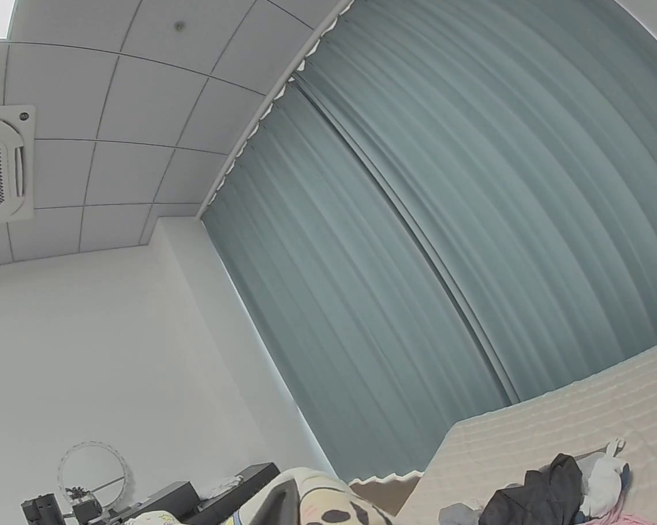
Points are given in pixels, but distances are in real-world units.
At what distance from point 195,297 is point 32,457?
5.742 ft

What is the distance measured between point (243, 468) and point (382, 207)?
2.26m

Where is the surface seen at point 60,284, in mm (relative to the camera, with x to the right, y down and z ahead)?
(-2256, 78, 1954)

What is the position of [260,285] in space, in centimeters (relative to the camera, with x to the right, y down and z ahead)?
(-56.9, 18.8, 247.3)

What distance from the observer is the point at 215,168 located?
8.420 ft

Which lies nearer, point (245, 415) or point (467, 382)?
point (467, 382)

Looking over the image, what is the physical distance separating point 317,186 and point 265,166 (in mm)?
566

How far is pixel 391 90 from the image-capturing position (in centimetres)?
171.3

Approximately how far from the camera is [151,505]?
121.9 centimetres

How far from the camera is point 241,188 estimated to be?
254.8 cm

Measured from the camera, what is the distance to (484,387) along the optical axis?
58.05 inches

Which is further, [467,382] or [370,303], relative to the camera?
[370,303]

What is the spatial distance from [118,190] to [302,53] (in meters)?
1.74

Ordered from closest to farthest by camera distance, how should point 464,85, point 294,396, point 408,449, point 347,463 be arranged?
1. point 464,85
2. point 408,449
3. point 347,463
4. point 294,396

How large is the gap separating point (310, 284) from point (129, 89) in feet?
5.82

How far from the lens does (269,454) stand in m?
1.93

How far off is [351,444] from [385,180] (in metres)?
1.88

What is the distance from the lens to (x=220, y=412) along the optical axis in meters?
2.21

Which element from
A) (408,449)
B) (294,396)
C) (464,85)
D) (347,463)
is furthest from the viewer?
(294,396)

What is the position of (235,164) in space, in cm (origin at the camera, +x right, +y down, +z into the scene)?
(-80.7, -89.8, 258.8)

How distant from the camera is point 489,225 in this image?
4.803 ft

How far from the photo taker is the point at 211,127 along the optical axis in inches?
85.68

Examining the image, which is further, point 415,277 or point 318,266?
point 318,266
